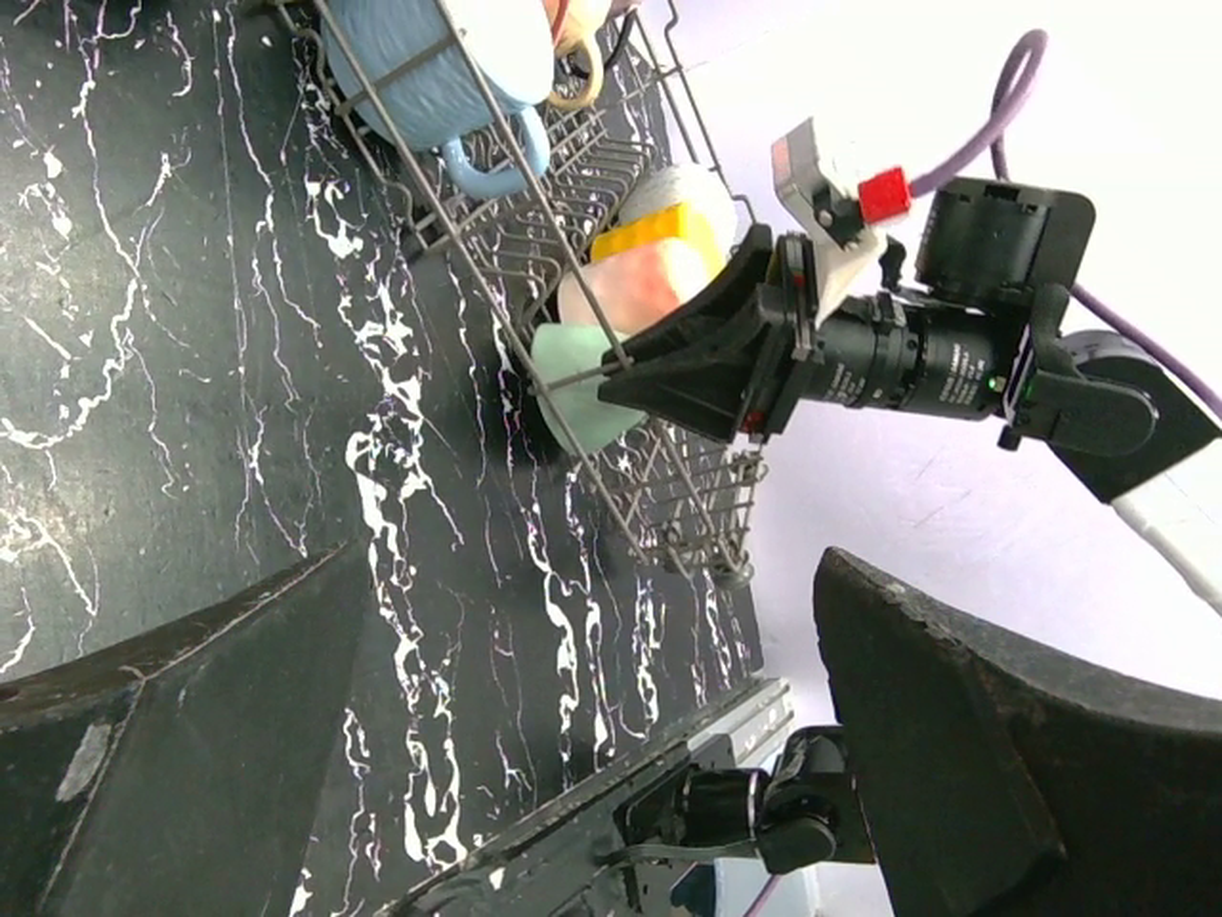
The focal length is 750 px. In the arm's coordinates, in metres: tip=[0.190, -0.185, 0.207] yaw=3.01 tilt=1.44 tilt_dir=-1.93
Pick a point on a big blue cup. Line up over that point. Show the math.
Big blue cup: at (434, 104)
Going straight down, the gripper lands at: (65, 648)
Error right in the picture ≈ 0.062 m
Error up in the picture ≈ 0.276 m
Picture right, in the arm's axes = (cos(yaw), sin(yaw)) = (cos(3.01), sin(3.01)) = (-0.991, 0.131)
Picture up, in the arm's axes = (-sin(yaw), cos(yaw)) = (-0.131, -0.991)
Move = error right × picture right + error up × picture up = 0.062 × (-0.991, 0.131) + 0.276 × (-0.131, -0.991) = (-0.098, -0.265) m
Target = tip + move = (0.190, -0.185) + (-0.098, -0.265) = (0.092, -0.450) m
Length of the move = √((-0.098)² + (-0.265)²) = 0.283 m
Lined up to begin with (within 0.02 m)? 0.283 ≥ 0.02, so no
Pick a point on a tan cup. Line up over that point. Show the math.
Tan cup: at (575, 39)
Going straight down, the gripper lands at: (65, 648)
Error right in the picture ≈ 0.143 m
Error up in the picture ≈ 0.402 m
Picture right, in the arm's axes = (cos(yaw), sin(yaw)) = (cos(3.01), sin(3.01)) = (-0.991, 0.131)
Picture up, in the arm's axes = (-sin(yaw), cos(yaw)) = (-0.131, -0.991)
Move = error right × picture right + error up × picture up = 0.143 × (-0.991, 0.131) + 0.402 × (-0.131, -0.991) = (-0.194, -0.380) m
Target = tip + move = (0.190, -0.185) + (-0.194, -0.380) = (-0.004, -0.565) m
Length of the move = √((-0.194)² + (-0.380)²) = 0.427 m
Lined up to begin with (within 0.02 m)? 0.427 ≥ 0.02, so no
